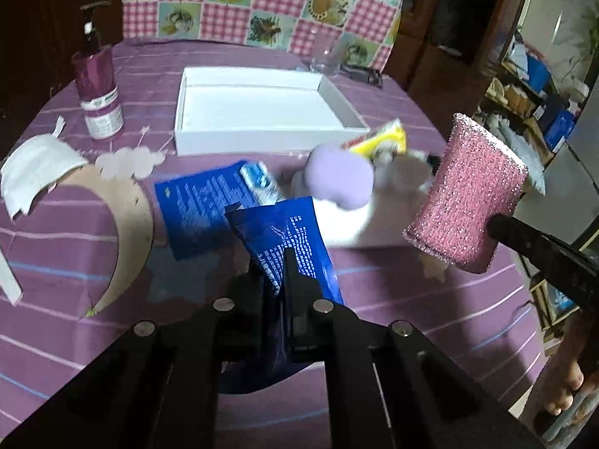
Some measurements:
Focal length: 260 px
(1) After turning the printed photo 360 degrees, which side of the blue packet located at (287, 224) is the purple bottle located at (93, 63) on, right or left?
Solution: left
(2) If the robot must leave behind whichever item appears nearer the top of the photo, which of the purple bottle located at (93, 63) or the lilac soft block located at (339, 176) does it take?
Solution: the lilac soft block
(3) Suppose a tracker confused the two and placed the purple bottle located at (93, 63) at the blue packet located at (287, 224)'s location. In the image, is its error toward the right or left?
Solution: right
(4) To touch the blue packet located at (287, 224), would the camera have to travel farther than the lilac soft block located at (339, 176) is from it?
Solution: no
